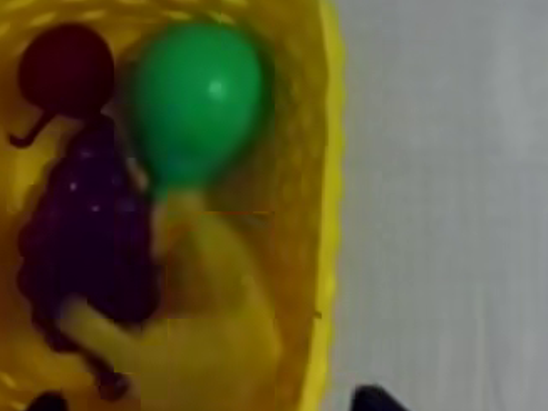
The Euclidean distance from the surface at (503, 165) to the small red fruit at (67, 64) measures 237 mm.
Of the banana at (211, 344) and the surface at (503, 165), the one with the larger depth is the surface at (503, 165).
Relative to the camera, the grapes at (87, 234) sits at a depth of 294 mm.
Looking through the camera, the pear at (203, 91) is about 275 mm away.
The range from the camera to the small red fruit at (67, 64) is 291 mm.
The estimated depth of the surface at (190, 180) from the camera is 295 mm.
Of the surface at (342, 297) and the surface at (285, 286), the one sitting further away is the surface at (342, 297).
